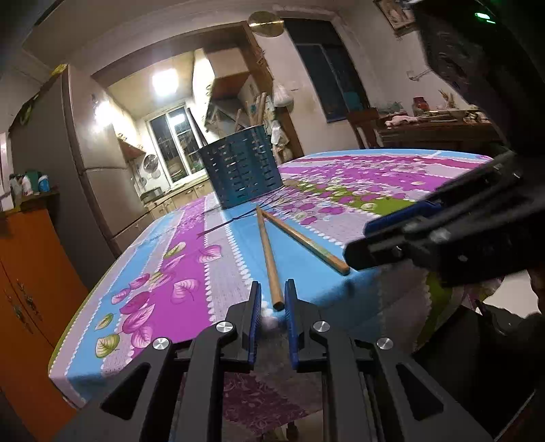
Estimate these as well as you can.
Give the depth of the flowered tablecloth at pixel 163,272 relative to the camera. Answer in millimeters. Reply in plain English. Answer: 247 mm, roughly.
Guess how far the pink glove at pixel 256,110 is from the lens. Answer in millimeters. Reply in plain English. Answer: I can't tell, because I don't see any pink glove.
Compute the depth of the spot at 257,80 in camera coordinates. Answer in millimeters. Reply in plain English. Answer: The camera is 1575 mm from the spot at 257,80.
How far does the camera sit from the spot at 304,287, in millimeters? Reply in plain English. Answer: I'd say 136 mm.
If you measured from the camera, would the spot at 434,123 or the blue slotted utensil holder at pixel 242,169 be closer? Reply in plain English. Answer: That would be the blue slotted utensil holder at pixel 242,169.
